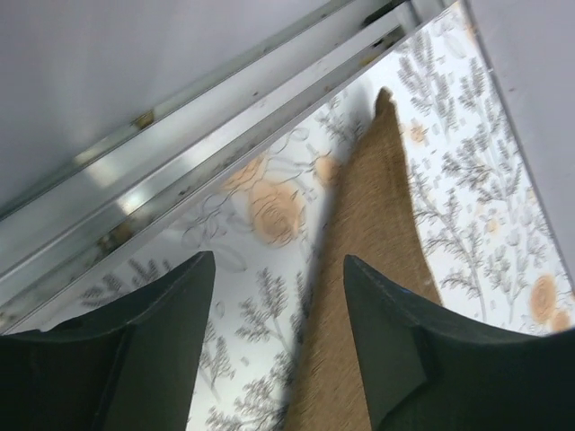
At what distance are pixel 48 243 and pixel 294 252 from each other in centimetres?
11.0

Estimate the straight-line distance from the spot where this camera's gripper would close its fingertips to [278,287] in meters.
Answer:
0.030

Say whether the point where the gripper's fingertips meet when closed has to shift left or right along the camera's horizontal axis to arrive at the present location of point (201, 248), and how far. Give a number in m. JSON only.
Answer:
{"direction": "left", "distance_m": 0.034}

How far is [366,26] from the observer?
0.225m

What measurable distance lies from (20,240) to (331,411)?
16.9cm

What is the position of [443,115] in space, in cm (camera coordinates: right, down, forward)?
(10.5, -6.6, 22.5)

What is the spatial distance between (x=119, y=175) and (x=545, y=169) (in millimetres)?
322

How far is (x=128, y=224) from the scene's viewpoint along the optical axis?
6.31 inches

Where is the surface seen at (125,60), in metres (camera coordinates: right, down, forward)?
(-0.078, -0.080, 0.176)

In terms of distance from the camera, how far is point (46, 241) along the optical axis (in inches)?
6.12

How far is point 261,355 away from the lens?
17.2cm

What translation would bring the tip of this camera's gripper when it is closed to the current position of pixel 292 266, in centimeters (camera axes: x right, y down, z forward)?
(0.7, 0.6, 2.9)

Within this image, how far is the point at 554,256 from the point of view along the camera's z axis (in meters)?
0.293

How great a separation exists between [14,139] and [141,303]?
122 mm

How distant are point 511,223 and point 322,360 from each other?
0.621 ft

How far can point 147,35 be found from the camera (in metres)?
0.179

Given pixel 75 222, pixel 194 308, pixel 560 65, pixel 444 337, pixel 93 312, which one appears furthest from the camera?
pixel 560 65

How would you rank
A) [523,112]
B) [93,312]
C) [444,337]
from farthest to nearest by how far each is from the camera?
[523,112]
[93,312]
[444,337]

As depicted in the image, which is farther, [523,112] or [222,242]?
[523,112]

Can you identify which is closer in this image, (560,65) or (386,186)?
(386,186)

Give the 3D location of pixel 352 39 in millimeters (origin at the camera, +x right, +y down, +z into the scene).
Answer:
(44, -110, 215)

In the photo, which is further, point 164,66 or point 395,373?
point 164,66

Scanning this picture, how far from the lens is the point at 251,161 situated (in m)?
0.167

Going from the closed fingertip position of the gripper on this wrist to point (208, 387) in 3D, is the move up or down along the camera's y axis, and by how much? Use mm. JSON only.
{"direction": "down", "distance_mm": 59}

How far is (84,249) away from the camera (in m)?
0.151

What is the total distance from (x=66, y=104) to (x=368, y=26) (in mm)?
181

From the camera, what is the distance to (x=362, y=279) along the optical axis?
0.370 ft
